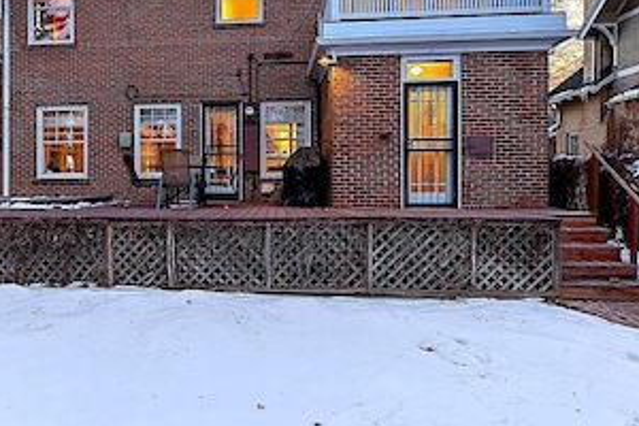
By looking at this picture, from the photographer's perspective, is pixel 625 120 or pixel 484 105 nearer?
pixel 484 105

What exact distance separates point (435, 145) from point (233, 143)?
4.32 metres

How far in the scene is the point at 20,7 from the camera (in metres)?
12.2

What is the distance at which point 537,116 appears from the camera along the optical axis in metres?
9.93

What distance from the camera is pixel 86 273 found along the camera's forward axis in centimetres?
763

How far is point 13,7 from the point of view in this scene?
479 inches

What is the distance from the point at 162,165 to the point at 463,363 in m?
7.29

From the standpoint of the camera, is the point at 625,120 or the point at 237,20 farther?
the point at 625,120

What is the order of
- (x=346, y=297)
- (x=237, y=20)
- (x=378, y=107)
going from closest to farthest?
(x=346, y=297) → (x=378, y=107) → (x=237, y=20)

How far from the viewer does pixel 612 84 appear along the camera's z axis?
731 inches

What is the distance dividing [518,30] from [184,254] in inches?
241

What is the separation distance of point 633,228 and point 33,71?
1136 cm

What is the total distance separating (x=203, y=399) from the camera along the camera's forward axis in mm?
3964

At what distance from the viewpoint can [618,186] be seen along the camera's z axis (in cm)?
1013

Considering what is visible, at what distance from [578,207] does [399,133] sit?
3.24 m

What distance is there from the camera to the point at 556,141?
931 inches

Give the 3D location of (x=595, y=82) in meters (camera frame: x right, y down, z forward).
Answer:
(8.17, -4.02, 19.63)

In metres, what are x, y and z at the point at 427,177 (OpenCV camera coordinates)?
(1.68, -0.59, 10.20)

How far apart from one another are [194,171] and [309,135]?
2473 mm

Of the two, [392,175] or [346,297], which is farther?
[392,175]

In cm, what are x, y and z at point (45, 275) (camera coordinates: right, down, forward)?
(-367, 83, 759)

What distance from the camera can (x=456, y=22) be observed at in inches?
383

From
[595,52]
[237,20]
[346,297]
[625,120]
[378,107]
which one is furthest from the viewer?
[595,52]
